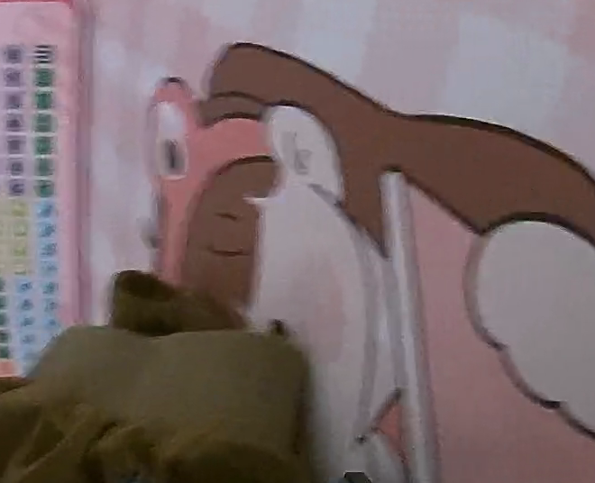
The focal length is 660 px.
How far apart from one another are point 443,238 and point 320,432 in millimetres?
75

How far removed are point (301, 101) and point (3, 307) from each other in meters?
0.27

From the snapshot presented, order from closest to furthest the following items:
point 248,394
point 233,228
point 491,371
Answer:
point 491,371 → point 248,394 → point 233,228

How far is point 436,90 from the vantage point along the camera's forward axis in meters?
0.13

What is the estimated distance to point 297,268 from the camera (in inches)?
7.34

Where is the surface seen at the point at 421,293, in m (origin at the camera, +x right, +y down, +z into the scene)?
(0.027, 0.011, 0.146)

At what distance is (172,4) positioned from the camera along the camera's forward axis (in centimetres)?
23.0

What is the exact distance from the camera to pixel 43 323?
37.6cm

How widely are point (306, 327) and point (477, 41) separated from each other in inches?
3.71

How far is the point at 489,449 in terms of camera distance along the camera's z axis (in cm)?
13.3

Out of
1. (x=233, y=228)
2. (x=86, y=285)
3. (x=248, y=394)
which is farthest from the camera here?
(x=86, y=285)

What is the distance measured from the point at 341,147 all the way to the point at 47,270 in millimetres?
252

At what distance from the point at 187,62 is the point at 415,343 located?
13.1 centimetres

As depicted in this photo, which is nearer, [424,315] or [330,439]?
[424,315]

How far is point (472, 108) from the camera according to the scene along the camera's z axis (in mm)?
127

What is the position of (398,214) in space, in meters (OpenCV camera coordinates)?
(0.023, -0.006, 0.149)

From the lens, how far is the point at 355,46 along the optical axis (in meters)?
0.15

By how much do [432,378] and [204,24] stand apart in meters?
0.14

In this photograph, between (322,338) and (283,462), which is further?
(322,338)

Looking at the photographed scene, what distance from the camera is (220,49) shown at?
20.5 cm

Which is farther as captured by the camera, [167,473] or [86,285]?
[86,285]

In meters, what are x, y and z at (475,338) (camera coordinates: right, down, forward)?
(0.037, 0.019, 0.133)

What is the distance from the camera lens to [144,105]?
26.4cm
